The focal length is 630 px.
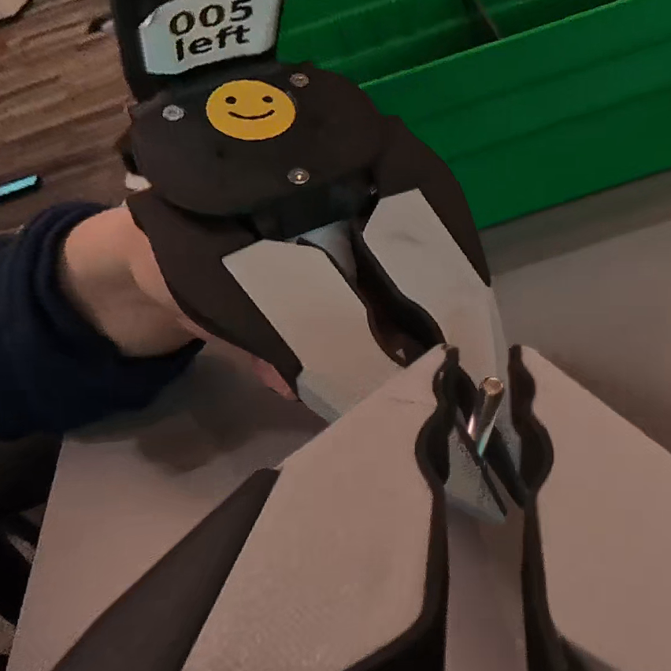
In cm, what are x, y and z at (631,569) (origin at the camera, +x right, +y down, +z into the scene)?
(3.7, 2.9, 6.9)

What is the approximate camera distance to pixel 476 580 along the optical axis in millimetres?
221

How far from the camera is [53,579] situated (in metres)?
0.308

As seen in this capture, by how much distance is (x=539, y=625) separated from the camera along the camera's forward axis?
6.6 centimetres

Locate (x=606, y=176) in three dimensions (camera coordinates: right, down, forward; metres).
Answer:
(0.161, -0.092, 0.353)

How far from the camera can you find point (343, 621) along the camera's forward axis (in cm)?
7.0

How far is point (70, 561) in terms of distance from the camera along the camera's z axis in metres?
0.313

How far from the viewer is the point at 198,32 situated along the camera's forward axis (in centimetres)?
20.2

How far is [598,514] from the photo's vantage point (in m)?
0.079

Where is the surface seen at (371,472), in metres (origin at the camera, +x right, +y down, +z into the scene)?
(0.007, 0.021, 0.095)

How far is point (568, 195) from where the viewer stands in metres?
0.362

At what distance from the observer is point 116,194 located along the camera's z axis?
2.714 metres
